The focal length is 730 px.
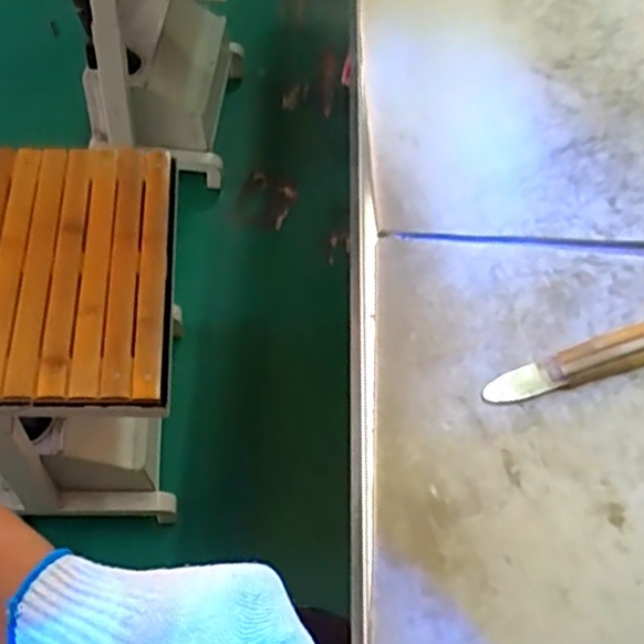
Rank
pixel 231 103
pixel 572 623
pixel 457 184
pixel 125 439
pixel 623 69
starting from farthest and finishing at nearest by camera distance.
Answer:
1. pixel 231 103
2. pixel 125 439
3. pixel 623 69
4. pixel 457 184
5. pixel 572 623

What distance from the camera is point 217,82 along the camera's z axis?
5.346 ft

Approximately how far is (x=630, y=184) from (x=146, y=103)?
40.37 inches

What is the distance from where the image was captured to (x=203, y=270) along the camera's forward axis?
1.50m

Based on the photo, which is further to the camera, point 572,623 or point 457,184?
point 457,184

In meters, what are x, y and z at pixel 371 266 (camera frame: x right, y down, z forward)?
(0.037, -0.045, 0.597)

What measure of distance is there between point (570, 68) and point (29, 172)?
655 millimetres

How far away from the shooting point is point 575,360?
0.56m

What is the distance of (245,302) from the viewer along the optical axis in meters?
1.44

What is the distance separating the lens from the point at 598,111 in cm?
71.5

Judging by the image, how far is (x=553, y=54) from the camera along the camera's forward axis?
75.3 centimetres

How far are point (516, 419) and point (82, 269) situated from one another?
55.5 cm

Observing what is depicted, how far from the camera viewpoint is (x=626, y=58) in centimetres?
75.7

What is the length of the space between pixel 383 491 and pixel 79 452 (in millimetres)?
668

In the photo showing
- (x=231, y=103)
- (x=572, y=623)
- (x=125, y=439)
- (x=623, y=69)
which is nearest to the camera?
(x=572, y=623)

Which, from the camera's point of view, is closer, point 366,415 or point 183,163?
point 366,415

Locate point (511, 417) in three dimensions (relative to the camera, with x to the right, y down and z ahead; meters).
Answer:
(0.130, 0.067, 0.539)

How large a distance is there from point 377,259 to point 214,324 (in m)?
0.84

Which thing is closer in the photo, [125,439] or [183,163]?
[125,439]

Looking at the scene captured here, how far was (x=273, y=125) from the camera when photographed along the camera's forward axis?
174.9 cm

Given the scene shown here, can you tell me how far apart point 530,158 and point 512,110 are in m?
0.06

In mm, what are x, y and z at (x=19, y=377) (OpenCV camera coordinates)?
(-334, 62, 767)

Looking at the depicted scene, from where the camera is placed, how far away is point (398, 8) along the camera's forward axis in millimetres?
775
